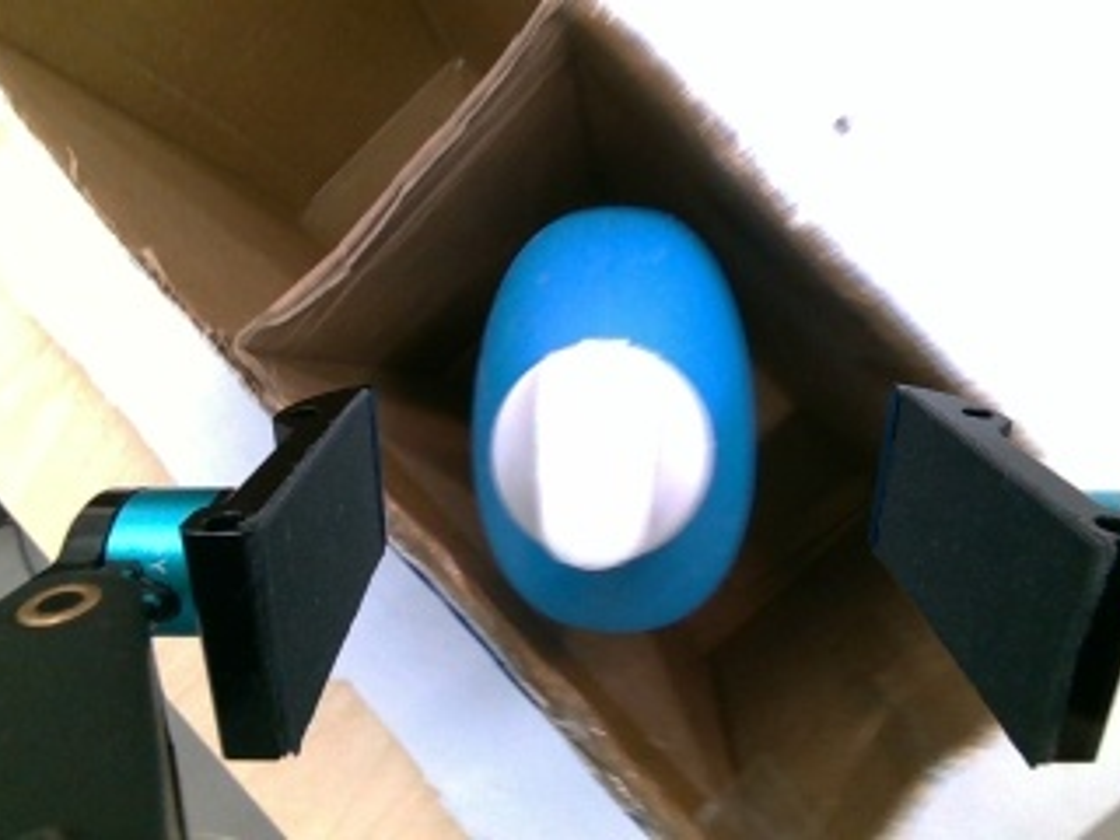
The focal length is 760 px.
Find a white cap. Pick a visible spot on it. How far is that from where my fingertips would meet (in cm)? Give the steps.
Where the fingertips would meet: at (628, 470), depth ≈ 11.4 cm
White cap: at (603, 453), depth ≈ 10.2 cm
Ahead = object depth - fingertip depth = 10.2 - 11.4 = -1.2 cm
Right of the fingertips ≈ -0.4 cm
Down from the fingertips ≈ -0.3 cm
Distance = √(ahead² + right² + down²) = √((-1.2)² + (-0.4)² + (-0.3)²) = 1.3 cm
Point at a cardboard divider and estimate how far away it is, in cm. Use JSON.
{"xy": [400, 264], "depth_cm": 17.3}
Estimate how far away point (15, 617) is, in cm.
6.2
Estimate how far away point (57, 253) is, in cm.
34.6
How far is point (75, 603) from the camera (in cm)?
6.6
